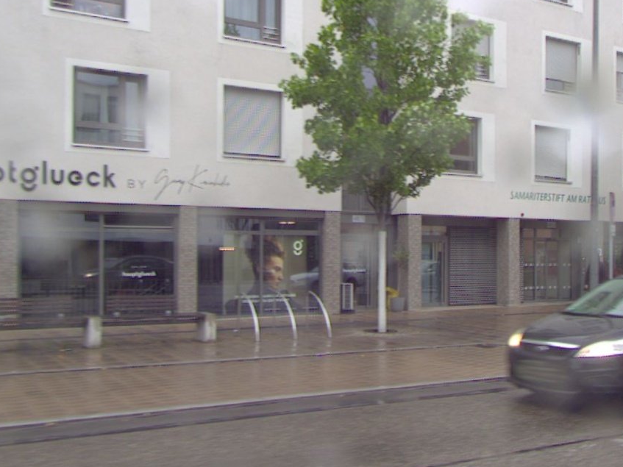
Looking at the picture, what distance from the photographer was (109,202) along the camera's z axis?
58.3 ft

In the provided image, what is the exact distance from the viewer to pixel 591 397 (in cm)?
773

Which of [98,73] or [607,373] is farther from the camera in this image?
[98,73]

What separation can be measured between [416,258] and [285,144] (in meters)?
5.43

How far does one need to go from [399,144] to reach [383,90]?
118cm

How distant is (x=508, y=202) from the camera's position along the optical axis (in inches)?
946

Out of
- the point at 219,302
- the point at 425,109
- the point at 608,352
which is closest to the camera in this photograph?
the point at 608,352

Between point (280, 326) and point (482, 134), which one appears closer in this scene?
point (280, 326)

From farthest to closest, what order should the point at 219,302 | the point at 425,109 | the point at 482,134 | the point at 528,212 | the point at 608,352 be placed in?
the point at 528,212 → the point at 482,134 → the point at 219,302 → the point at 425,109 → the point at 608,352

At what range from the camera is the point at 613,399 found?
25.2 feet

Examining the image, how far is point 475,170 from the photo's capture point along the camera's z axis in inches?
918

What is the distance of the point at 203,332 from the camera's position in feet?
46.9

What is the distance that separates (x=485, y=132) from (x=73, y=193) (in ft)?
43.0

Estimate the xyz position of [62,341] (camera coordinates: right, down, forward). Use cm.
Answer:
(-454, 191, 1339)

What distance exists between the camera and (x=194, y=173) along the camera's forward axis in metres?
18.8

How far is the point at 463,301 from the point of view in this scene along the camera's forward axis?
23.2m

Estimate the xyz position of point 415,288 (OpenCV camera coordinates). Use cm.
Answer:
(323, 164, 2212)

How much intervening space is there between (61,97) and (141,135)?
2031 millimetres

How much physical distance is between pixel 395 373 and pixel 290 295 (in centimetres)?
1119

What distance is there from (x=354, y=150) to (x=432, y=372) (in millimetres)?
6452

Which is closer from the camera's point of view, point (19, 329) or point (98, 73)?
point (19, 329)

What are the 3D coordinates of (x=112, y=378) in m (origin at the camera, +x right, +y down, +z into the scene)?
(-3.71, 2.61, 13.67)

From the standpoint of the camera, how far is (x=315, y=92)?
16593 mm
